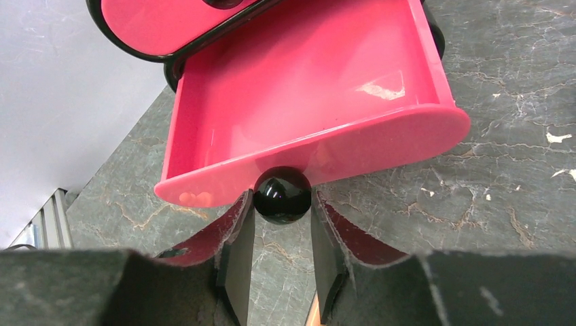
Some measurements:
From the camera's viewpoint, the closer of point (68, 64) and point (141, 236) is point (141, 236).
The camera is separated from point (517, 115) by 18.9 centimeters.
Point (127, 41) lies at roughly 19.4 centimeters from the camera.
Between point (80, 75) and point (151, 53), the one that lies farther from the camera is point (80, 75).
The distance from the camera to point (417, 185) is 20.1 centimeters.
